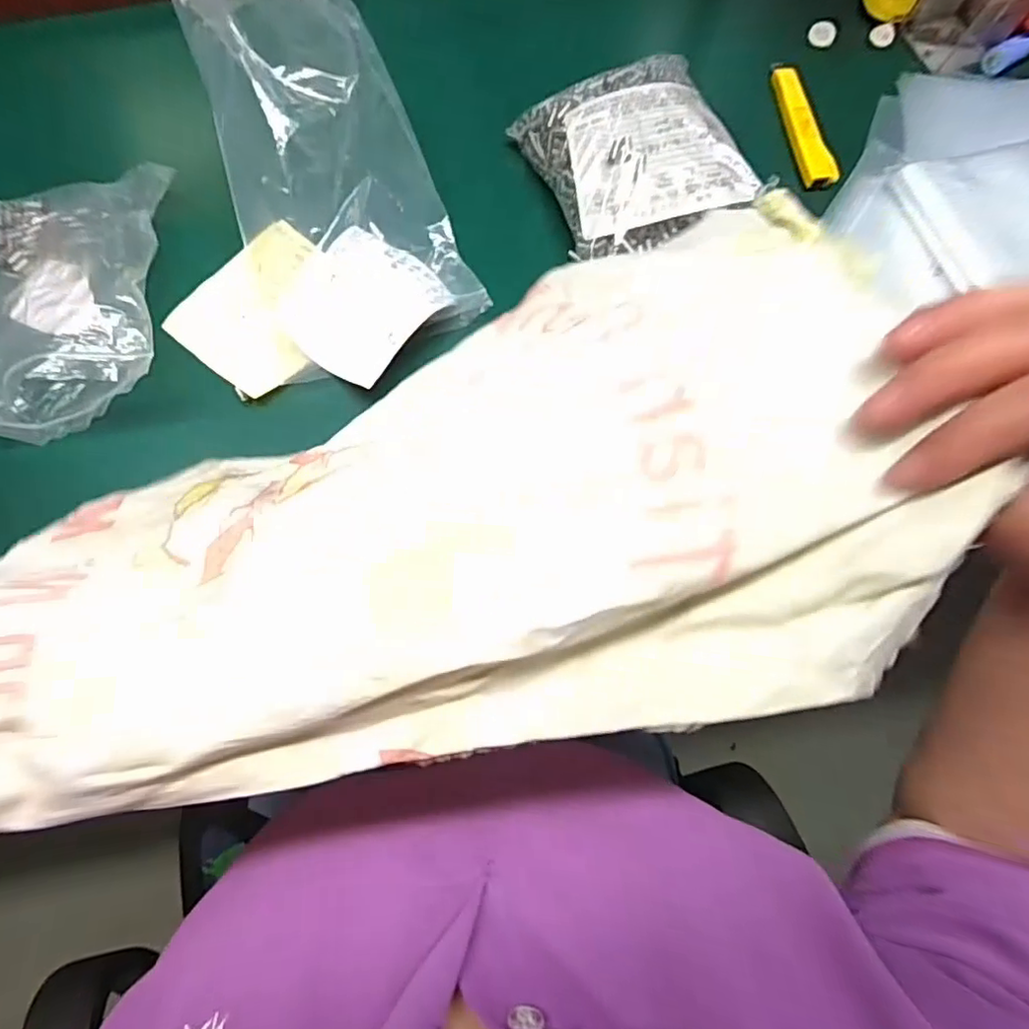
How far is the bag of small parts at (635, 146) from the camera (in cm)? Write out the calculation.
Edge pixels: (572, 250), (741, 152)
Real span ≈ 13.7 cm
Span in pixels = √((741 - 572)² + (250 - 152)²) = 195 px
Focal length ≈ 580 px
Depth = focal length × real span / span in pixels = 580 × 13.7 / 195 = 40.7 cm
